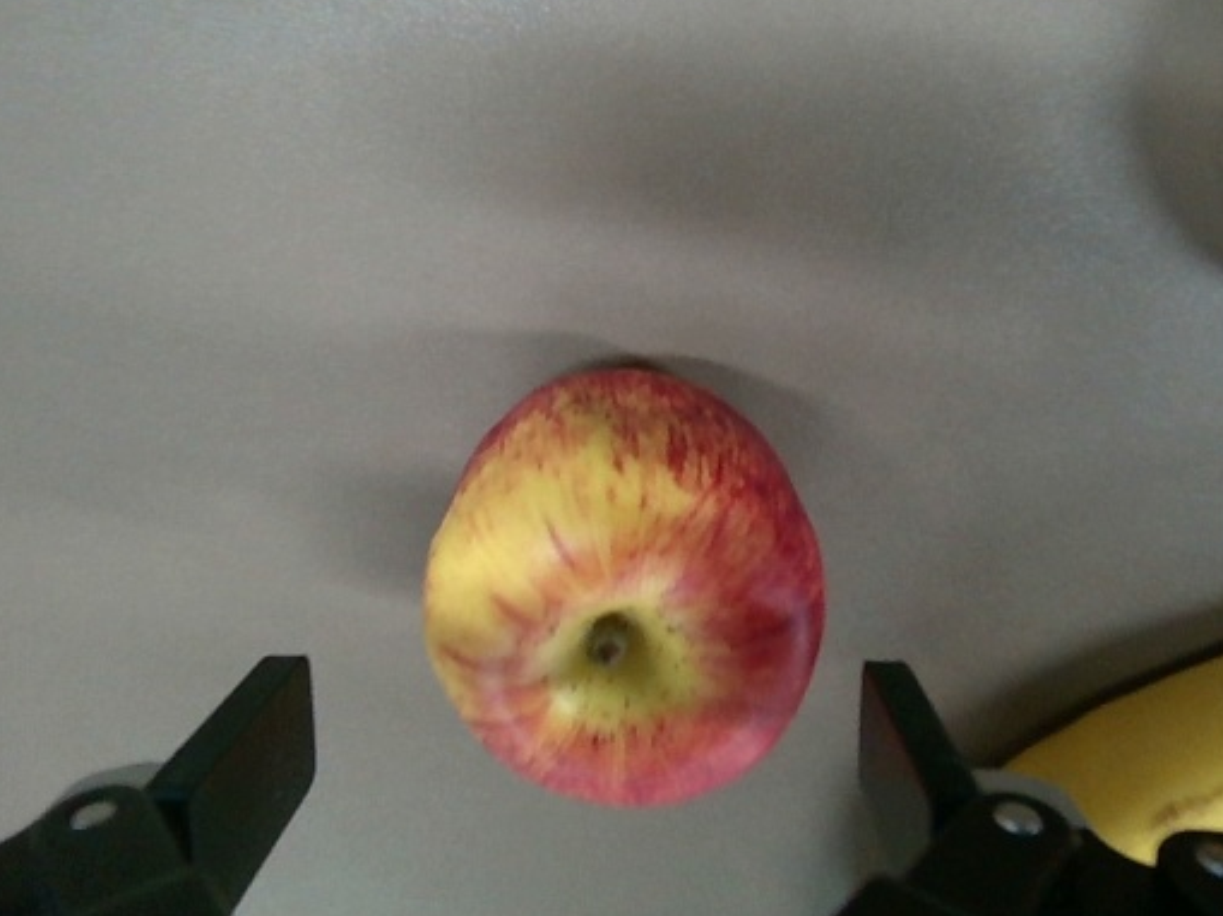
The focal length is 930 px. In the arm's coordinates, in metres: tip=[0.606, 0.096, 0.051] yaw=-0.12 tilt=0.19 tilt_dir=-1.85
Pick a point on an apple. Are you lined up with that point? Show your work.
Apple: at (625, 616)
Where the gripper would land: (586, 711)
Offset right in the image ≈ 0.008 m
Offset up in the image ≈ 0.018 m
Image right, in the arm's axes = (cos(yaw), sin(yaw)) = (cos(-0.12), sin(-0.12)) = (0.993, -0.120)
Image up, in the arm's axes = (-sin(yaw), cos(yaw)) = (0.120, 0.993)
Move = offset right × image right + offset up × image up = 0.008 × (0.993, -0.120) + 0.018 × (0.120, 0.993) = (0.010, 0.017) m
New position = tip + move = (0.606, 0.096) + (0.010, 0.017) = (0.616, 0.113) m
Distance to move = √(0.010² + 0.017²) = 0.01972 m
Lined up (within 0.02 m)? 0.01972 < 0.02, so yes
